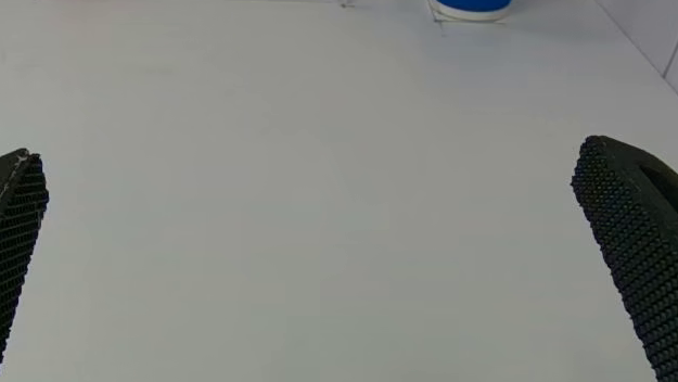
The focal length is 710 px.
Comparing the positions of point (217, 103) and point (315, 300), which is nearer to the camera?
point (315, 300)

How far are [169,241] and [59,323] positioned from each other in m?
0.063

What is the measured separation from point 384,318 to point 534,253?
0.273ft

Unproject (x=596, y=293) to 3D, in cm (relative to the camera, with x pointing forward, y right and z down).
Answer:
(31.3, 10.7, 4.3)

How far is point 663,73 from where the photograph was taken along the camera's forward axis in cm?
47.9

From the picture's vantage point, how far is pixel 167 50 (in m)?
0.453

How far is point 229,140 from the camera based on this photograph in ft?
1.241

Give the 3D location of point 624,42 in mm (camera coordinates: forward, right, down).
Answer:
(515, 195, -103)

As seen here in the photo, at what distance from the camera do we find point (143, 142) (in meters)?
0.369

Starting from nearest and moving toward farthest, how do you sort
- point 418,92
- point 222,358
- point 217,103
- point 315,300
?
1. point 222,358
2. point 315,300
3. point 217,103
4. point 418,92

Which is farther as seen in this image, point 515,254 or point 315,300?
point 515,254

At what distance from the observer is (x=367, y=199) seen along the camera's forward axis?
1.148ft

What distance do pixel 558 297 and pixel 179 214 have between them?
0.561 feet

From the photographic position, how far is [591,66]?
48.3 centimetres

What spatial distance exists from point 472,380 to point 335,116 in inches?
7.29

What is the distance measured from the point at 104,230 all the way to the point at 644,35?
386 mm

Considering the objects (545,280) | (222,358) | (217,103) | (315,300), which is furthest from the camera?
(217,103)

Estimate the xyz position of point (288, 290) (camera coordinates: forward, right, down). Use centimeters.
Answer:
(29.6, -2.2, 4.2)

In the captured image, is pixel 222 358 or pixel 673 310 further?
pixel 222 358

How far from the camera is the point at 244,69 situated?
1.443 ft

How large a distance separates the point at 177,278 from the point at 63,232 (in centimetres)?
6.2

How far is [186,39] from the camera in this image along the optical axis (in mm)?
466

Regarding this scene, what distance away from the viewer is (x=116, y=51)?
44.7 cm
